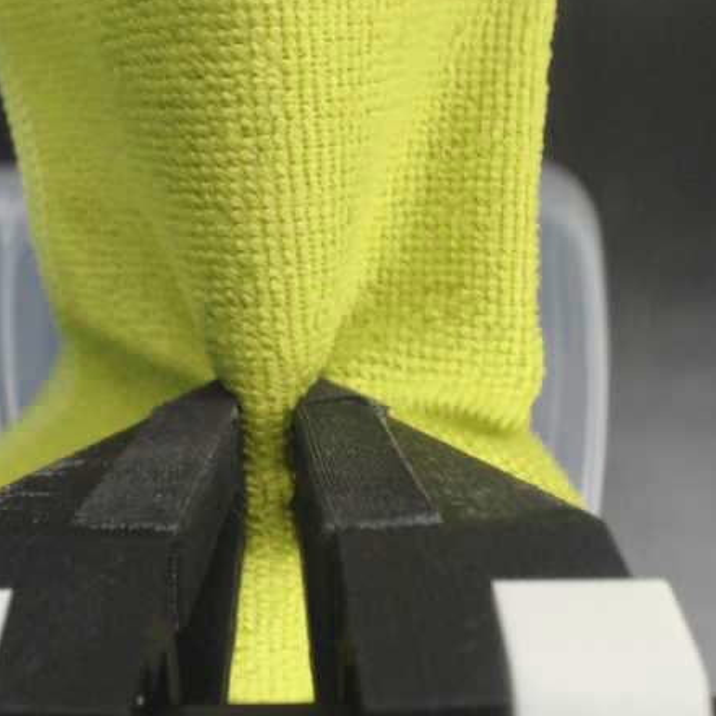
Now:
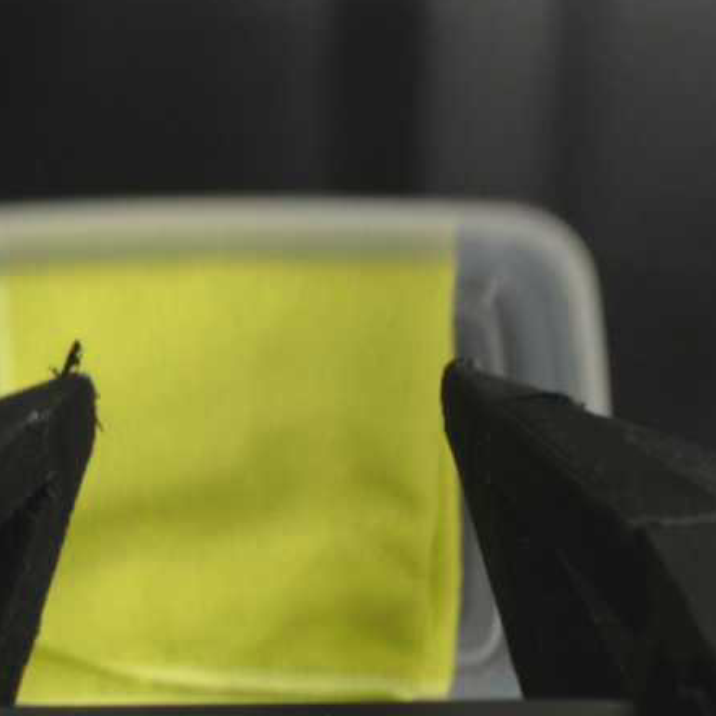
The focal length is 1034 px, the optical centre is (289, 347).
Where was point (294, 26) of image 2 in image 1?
out of view
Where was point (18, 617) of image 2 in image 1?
on the gripper
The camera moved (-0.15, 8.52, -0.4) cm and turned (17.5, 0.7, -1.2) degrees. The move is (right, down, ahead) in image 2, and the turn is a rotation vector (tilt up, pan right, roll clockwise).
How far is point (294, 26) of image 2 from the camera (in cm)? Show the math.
In image 1: out of view, so can't triangulate
Depth ≈ 35.3 cm
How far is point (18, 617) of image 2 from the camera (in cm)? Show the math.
In image 1: it moves with the camera, so can't triangulate
Depth ≈ 13.2 cm
